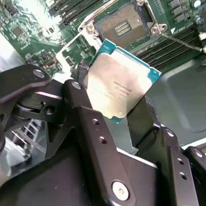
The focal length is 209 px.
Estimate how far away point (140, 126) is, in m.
0.14
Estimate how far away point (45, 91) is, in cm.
10.4
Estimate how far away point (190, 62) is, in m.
0.30
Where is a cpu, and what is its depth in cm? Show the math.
Pixel: (123, 84)
Opposite edges: (90, 67), (140, 98)
Size in pixels = sqrt((140 - 90)^2 + (98 - 67)^2) = 59 px
True size ≈ 4.3 cm
Distance from the camera = focal length * true size / size in pixels = 209 * 4.3 / 59 = 15.2 cm
